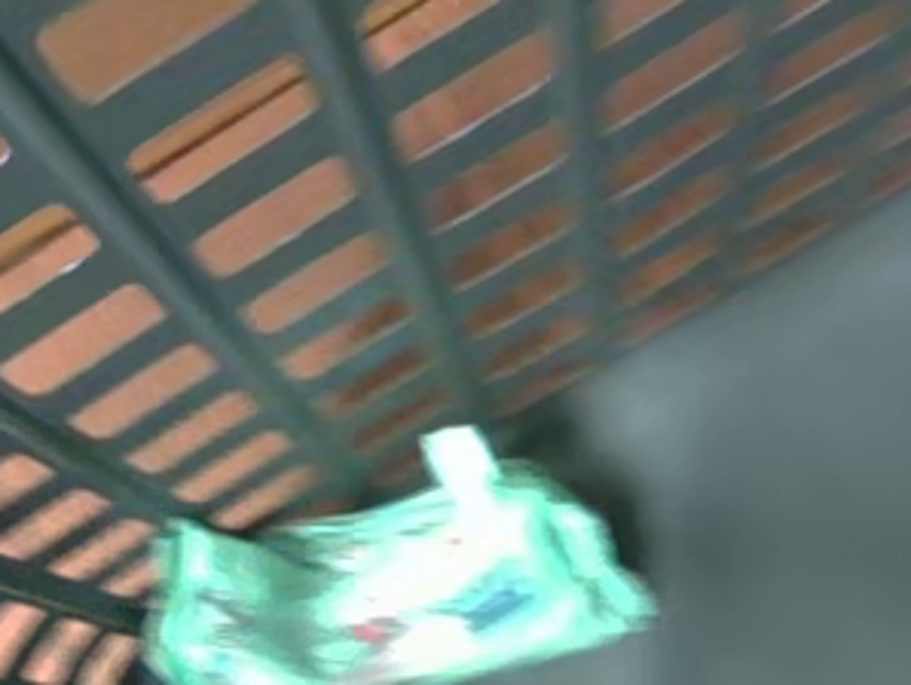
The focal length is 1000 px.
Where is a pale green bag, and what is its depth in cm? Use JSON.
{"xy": [337, 616], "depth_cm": 23.9}
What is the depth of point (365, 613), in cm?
23.7
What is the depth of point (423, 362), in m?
0.22
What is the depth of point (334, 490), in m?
0.25
